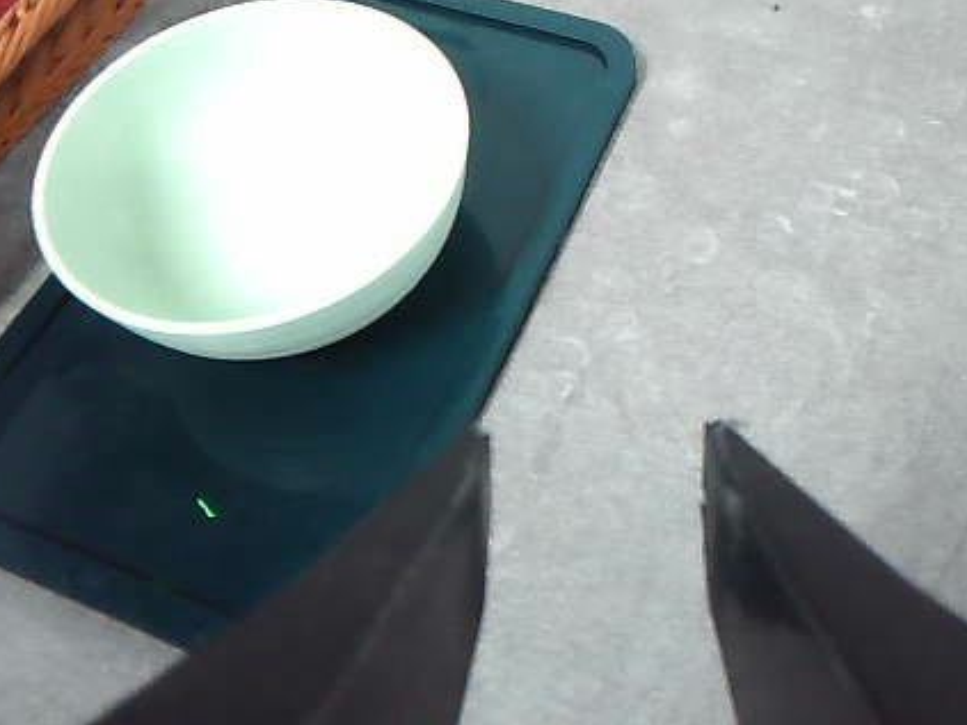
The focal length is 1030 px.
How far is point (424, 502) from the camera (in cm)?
10.2
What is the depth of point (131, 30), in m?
0.450
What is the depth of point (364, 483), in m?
0.320
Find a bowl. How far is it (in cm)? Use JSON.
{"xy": [245, 193], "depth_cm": 37.1}
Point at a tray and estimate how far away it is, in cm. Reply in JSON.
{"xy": [158, 483], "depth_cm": 32.4}
